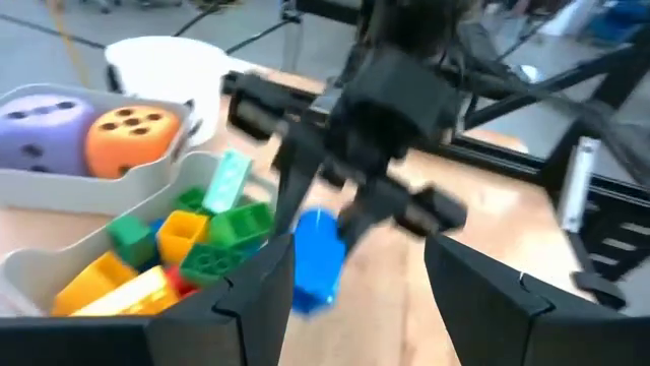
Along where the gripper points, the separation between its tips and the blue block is 7 cm.
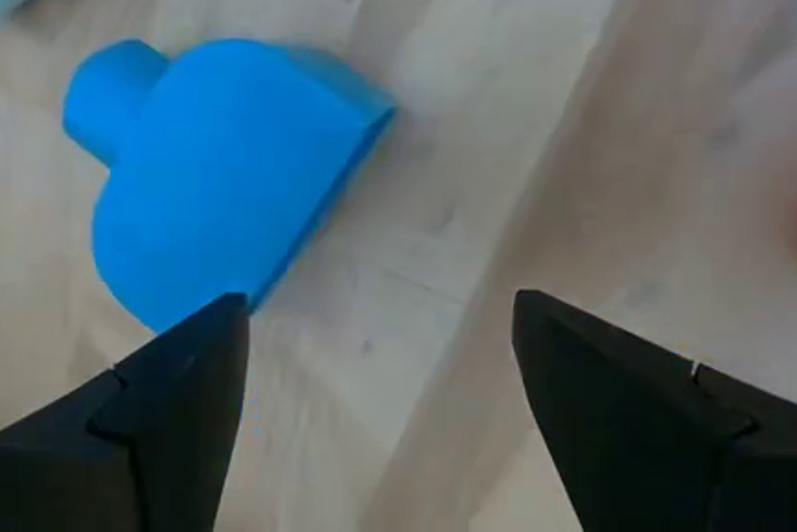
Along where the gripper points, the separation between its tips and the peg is 2 cm.
